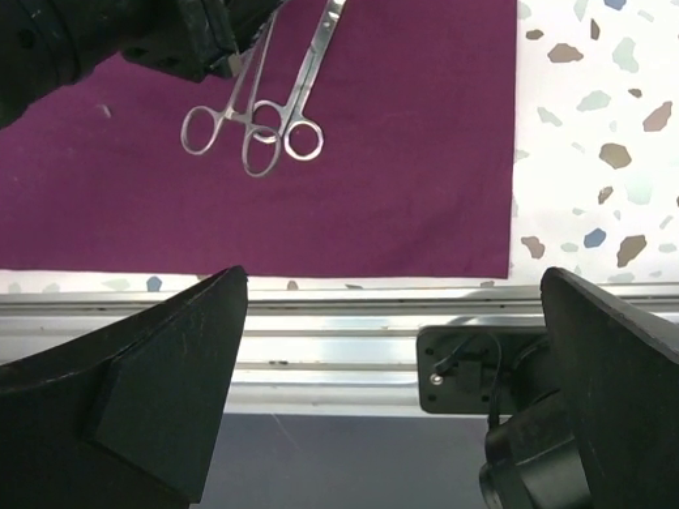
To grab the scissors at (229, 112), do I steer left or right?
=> Left
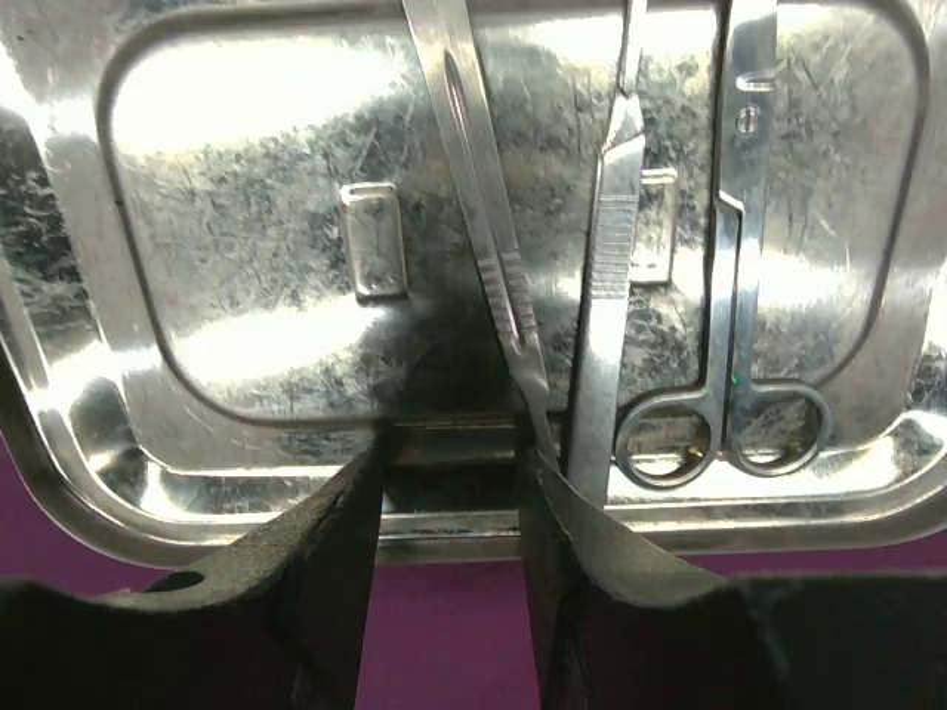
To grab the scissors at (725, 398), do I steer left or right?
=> Right
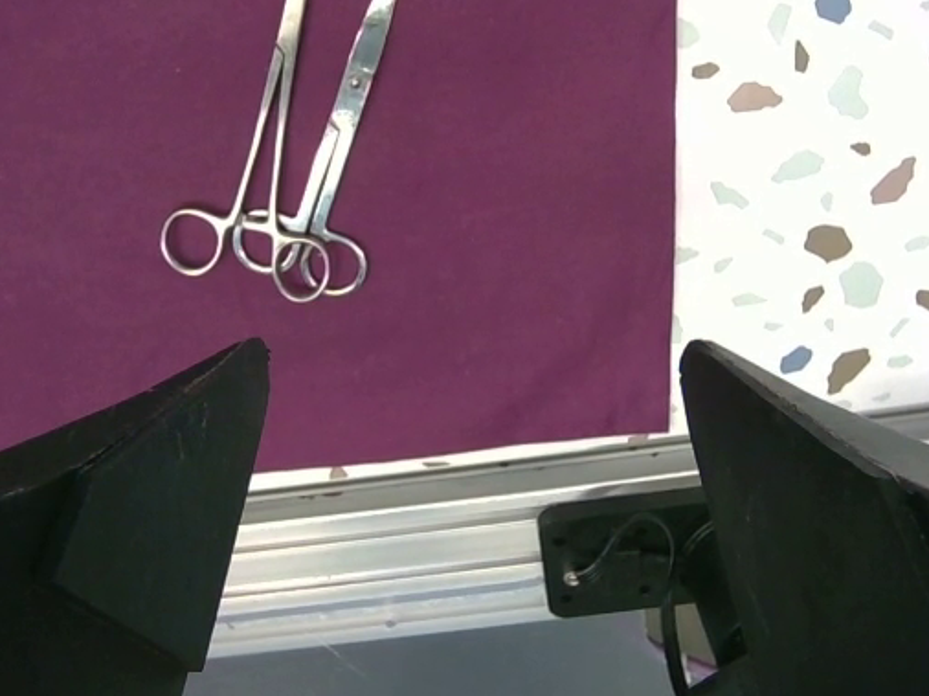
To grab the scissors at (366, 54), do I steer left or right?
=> Left
